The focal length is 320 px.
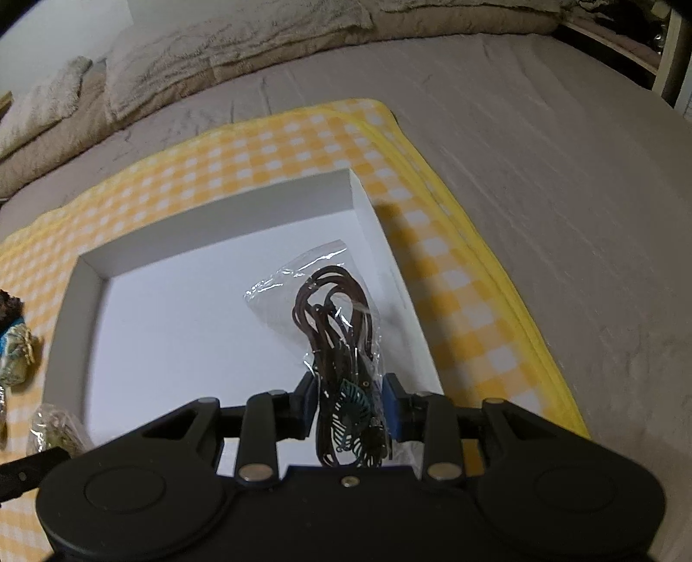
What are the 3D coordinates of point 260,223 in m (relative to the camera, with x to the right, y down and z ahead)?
(-0.091, -0.074, 0.296)

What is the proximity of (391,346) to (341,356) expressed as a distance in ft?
0.24

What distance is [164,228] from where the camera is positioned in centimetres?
27.0

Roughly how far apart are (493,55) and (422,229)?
2.093 feet

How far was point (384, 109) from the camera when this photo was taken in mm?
405

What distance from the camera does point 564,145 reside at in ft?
1.15

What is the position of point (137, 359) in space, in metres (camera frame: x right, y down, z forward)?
(-0.195, 0.053, 0.238)

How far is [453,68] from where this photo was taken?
1.646 ft

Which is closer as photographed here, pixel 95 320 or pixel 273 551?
pixel 273 551

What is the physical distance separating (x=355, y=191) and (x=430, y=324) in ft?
0.44

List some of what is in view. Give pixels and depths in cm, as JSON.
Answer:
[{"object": "white box", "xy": [225, 216], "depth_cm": 28.1}, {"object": "teal leaf pendant", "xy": [337, 320], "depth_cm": 15.4}]

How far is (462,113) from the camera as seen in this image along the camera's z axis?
40.3cm

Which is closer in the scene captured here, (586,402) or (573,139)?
(586,402)

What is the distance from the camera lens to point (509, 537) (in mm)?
36

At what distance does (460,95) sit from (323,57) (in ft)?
1.18

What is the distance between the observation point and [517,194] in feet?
1.00

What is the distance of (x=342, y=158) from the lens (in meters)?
0.36

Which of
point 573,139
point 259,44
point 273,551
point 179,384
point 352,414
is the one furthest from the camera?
point 259,44
